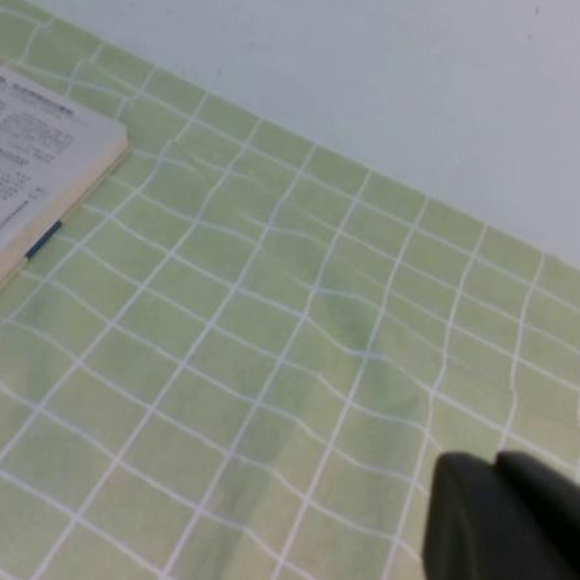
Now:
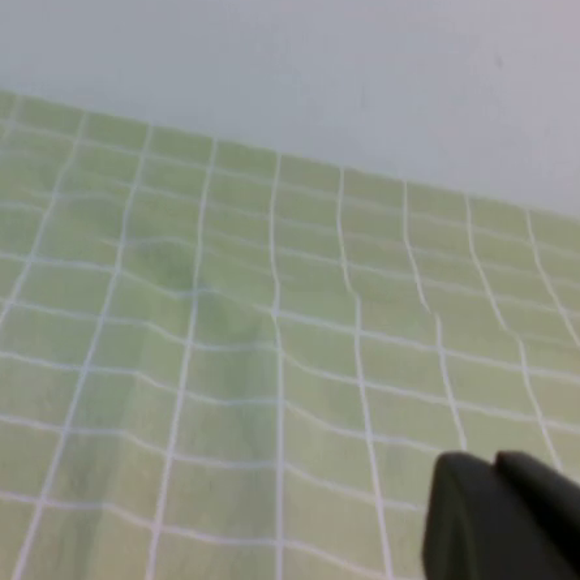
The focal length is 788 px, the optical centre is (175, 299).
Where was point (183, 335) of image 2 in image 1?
[345, 393]
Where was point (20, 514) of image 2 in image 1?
[182, 514]
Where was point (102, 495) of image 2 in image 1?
[246, 519]
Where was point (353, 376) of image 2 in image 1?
hidden
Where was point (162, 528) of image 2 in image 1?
[284, 563]
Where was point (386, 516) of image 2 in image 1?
out of view
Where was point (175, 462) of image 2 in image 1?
[309, 508]
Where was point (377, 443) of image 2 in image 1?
hidden
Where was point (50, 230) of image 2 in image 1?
[257, 262]
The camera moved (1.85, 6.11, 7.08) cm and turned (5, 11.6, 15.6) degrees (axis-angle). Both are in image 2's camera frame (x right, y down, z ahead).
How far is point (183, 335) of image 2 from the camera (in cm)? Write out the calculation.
In image 1: (345, 393)
Lens distortion: small
Corrected for the turn = (345, 393) rotated by (-5, -11.6, -15.6) degrees = (214, 432)
Shift in y = 432 - 335 = 97 px
Pixels from centre = 432 - 299 = 133 px
Depth = (focal length * move down - pixels from centre * move ahead) / shift = (788 * 6.11 - 133 * 7.08) / 97 = (4814.68 - 941.64) / 97 = 3873.04 / 97 = 39.9 cm
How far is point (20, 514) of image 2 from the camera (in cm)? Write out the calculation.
In image 1: (182, 514)
Lens distortion: small
Corrected for the turn = (182, 514) rotated by (-5, -11.6, -15.6) degrees = (91, 604)
Shift in y = 604 - 514 = 90 px
Pixels from centre = 604 - 299 = 305 px
Depth = (focal length * move down - pixels from centre * move ahead) / shift = (788 * 6.11 - 305 * 7.08) / 90 = (4814.68 - 2159.4) / 90 = 2655.28 / 90 = 29.5 cm
